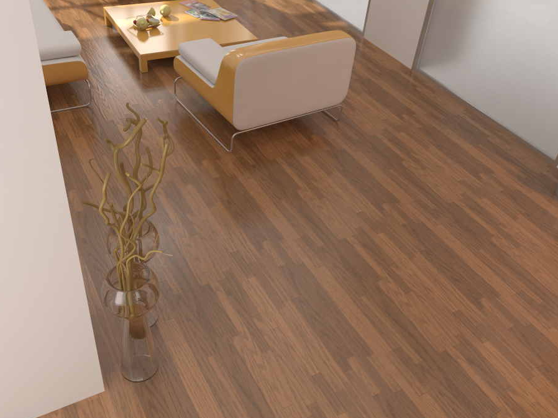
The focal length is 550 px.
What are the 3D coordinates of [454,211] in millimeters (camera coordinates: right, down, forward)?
(1039, 14, 3256)

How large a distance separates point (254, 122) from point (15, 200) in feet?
6.84

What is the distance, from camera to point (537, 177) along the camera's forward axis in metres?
3.62

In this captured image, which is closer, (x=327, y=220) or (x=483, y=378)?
(x=483, y=378)

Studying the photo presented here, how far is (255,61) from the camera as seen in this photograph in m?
3.15

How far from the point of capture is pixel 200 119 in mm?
3785

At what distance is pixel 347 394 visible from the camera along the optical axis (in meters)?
2.26

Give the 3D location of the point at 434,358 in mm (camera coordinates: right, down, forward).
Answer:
(684, 658, 2435)

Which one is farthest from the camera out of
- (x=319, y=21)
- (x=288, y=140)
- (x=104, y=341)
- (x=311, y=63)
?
(x=319, y=21)

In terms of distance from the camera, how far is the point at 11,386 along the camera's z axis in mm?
1897

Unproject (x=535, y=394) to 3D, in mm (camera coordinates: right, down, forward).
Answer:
(1088, 787, 2337)

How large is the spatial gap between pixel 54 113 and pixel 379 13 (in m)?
2.91

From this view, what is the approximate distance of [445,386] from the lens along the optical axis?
2331 millimetres

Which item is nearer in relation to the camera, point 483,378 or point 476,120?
point 483,378

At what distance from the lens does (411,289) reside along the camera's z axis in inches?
108

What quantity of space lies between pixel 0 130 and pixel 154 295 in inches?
31.7

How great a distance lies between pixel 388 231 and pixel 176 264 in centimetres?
117

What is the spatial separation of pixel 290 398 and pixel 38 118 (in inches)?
57.1

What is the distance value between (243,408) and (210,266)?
780mm

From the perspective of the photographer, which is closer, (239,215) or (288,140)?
(239,215)

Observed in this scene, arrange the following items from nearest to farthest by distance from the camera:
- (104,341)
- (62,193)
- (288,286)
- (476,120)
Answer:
(62,193), (104,341), (288,286), (476,120)

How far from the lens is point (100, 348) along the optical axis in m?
2.32

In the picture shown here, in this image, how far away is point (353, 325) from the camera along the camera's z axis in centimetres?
253
